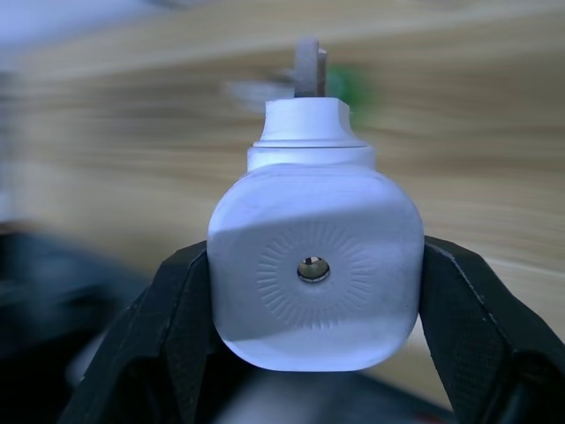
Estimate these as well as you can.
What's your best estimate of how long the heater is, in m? 0.091 m
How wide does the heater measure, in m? 0.048 m
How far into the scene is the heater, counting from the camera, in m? 0.091 m
